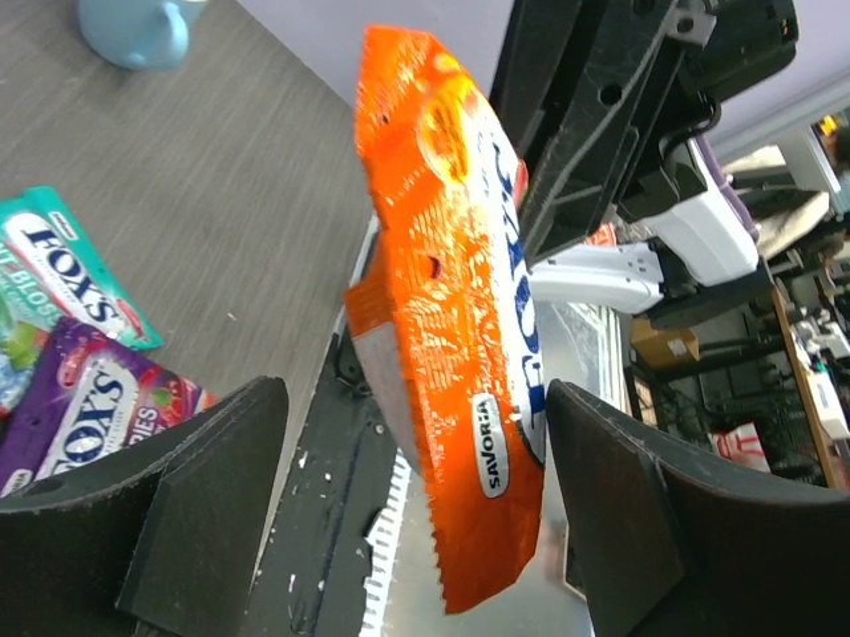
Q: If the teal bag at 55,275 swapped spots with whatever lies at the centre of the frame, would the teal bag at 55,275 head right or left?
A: Right.
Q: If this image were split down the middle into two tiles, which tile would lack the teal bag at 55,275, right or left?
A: Right.
